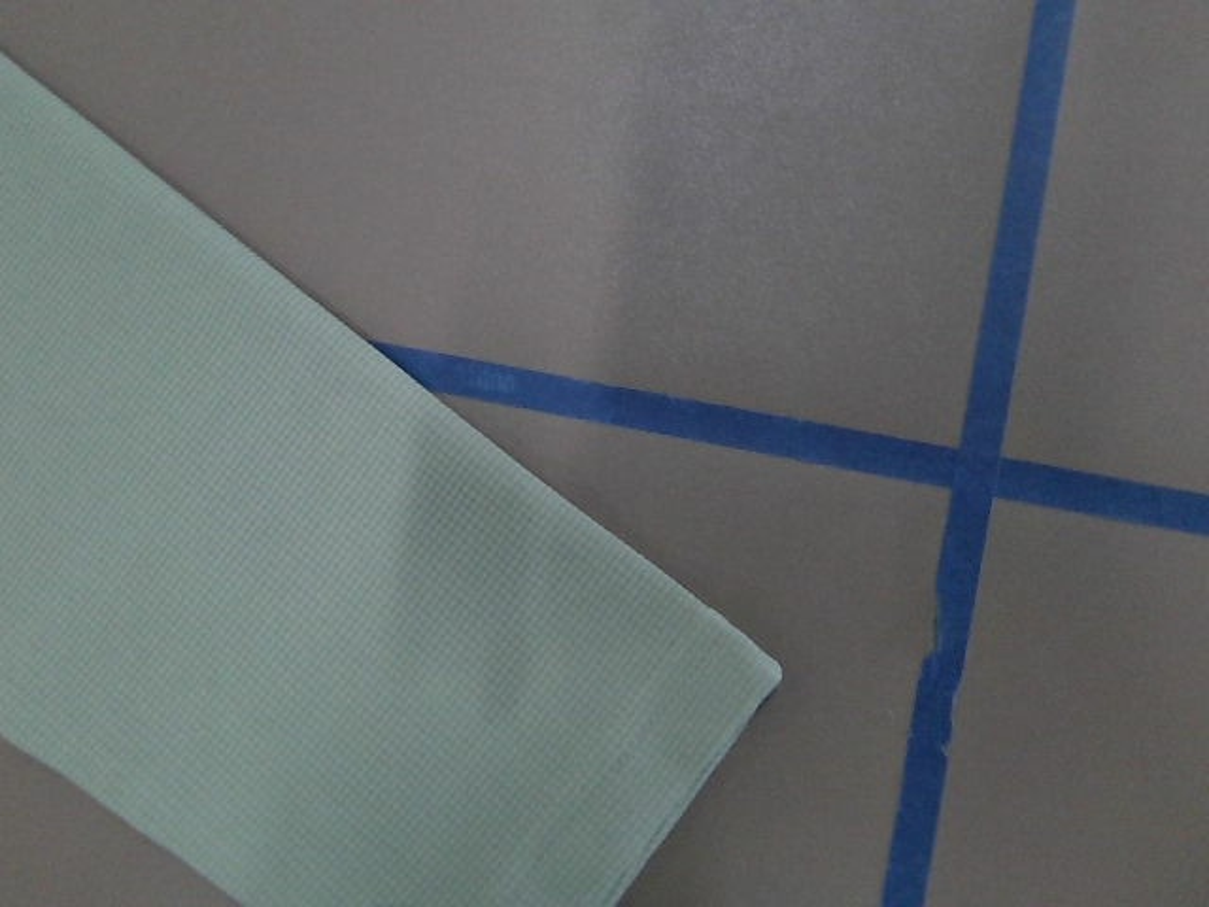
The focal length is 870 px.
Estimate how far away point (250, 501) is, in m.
0.224
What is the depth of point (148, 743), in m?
0.221
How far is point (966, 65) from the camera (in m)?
0.222
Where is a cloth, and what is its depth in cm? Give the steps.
Pixel: (312, 633)
Endpoints: (73, 779), (393, 369)
Size in pixels = √((393 − 73)² + (779 − 369)²) = 520 px
True size ≈ 13.2 cm
Depth = focal length × true size / size in pixels = 870 × 13.2 / 520 = 22.1 cm
